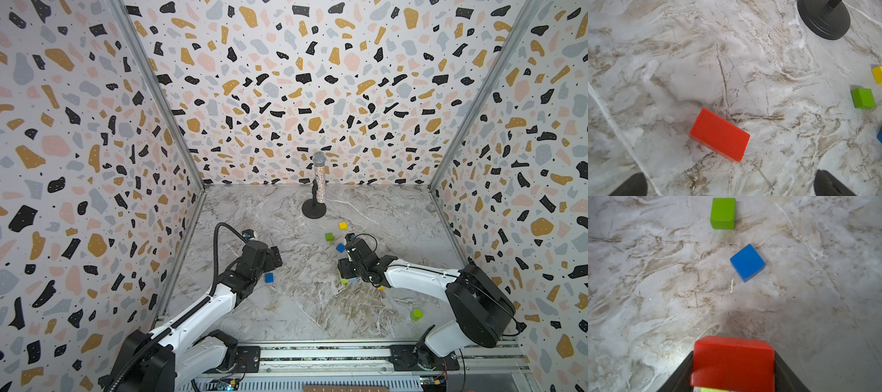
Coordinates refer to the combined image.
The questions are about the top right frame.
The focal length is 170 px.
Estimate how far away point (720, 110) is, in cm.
22.1
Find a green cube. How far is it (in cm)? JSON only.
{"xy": [862, 98], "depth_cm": 28.0}
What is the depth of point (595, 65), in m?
0.20
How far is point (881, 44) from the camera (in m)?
0.37
